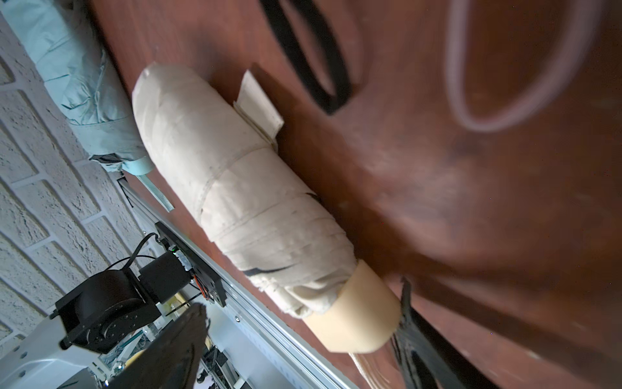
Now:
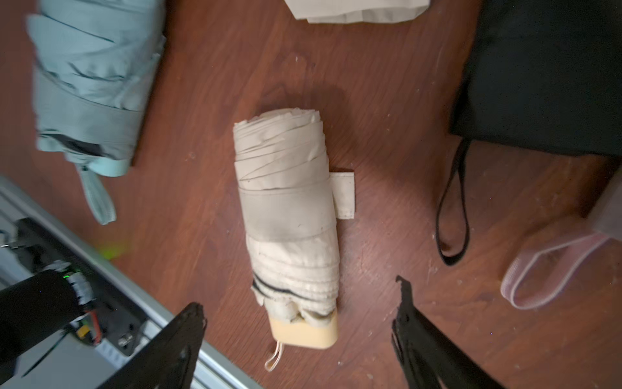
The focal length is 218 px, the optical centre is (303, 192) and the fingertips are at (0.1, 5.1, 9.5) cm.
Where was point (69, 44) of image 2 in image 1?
[56, 92]
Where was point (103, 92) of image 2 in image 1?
[88, 114]
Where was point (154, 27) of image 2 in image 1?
[83, 43]
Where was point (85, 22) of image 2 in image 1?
[51, 71]
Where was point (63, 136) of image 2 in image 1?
[95, 156]
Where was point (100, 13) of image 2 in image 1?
[51, 59]
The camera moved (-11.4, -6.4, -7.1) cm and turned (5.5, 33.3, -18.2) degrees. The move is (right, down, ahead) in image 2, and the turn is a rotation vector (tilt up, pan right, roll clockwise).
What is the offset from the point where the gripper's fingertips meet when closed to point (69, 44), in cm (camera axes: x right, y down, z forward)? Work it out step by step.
Match in image 1: (56, 92)
Lens distortion: small
Without the rotation = (56, 92) rotated by (-5.5, -33.3, 18.2) degrees = (-597, -351)
Disparity in x = -597 - 69 = -666 px
Pixels from centre = -597 - 303 = -900 px
Depth = (focal length * move right - pixels from centre * move ahead) / disparity = (218 * (-11.4) - (-900) * (-7.1)) / (-666) = (-2485.2 - 6390) / (-666) = -8875.2 / (-666) = 13.3 cm
Right of the camera ≈ -14.3 cm
Down from the camera ≈ -8.4 cm
From the fingertips = (right, down, depth) - fingertips = (-14.3, -8.4, 13.3) - (0.1, 5.1, 9.5) = (-14.4, -13.5, 3.8) cm
Between the fingers? no
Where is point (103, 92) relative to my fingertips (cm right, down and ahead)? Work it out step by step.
Match in image 1: (88, 114)
Lens distortion: small
Without the rotation = (88, 114) rotated by (-5.5, -33.3, 18.2) degrees = (-406, -184)
Disparity in x = -406 - 103 = -509 px
Pixels from centre = -406 - 303 = -709 px
Depth = (focal length * move right - pixels from centre * move ahead) / disparity = (218 * (-11.4) - (-709) * (-7.1)) / (-509) = (-2485.2 - 5033.9) / (-509) = -7519.1 / (-509) = 14.8 cm
Right of the camera ≈ -13.7 cm
Down from the camera ≈ -6.3 cm
From the fingertips = (right, down, depth) - fingertips = (-13.7, -6.3, 14.8) - (0.1, 5.1, 9.5) = (-13.8, -11.4, 5.3) cm
Between the fingers? no
